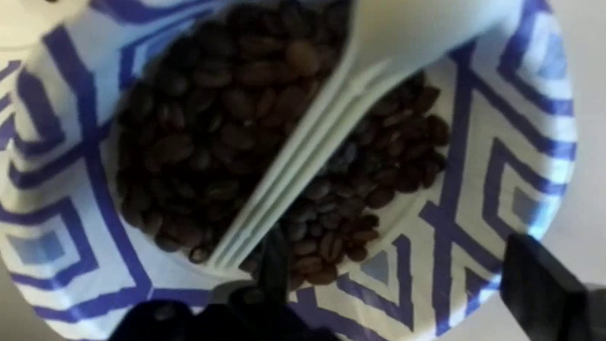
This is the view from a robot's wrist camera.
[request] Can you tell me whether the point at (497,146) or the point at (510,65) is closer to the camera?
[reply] the point at (510,65)
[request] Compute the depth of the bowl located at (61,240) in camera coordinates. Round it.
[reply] 0.13 m
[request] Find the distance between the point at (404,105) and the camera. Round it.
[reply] 0.16 m
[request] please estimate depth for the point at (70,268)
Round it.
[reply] 0.13 m
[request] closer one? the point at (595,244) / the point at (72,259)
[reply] the point at (72,259)
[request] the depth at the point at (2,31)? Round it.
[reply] 0.17 m
